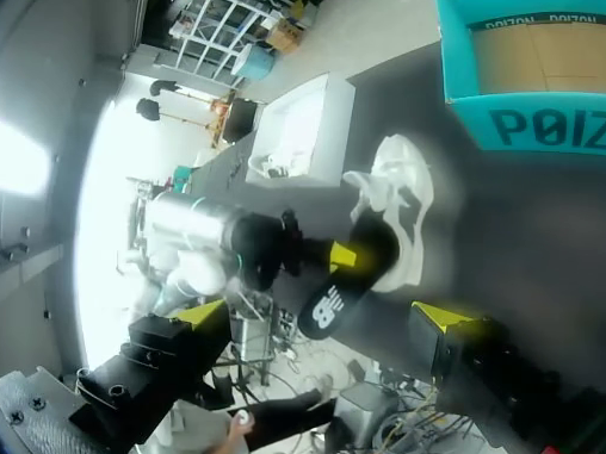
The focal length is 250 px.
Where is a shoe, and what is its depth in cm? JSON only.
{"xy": [397, 187], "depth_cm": 41.2}
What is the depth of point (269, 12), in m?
2.458
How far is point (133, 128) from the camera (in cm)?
335.4
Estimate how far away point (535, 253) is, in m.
0.267
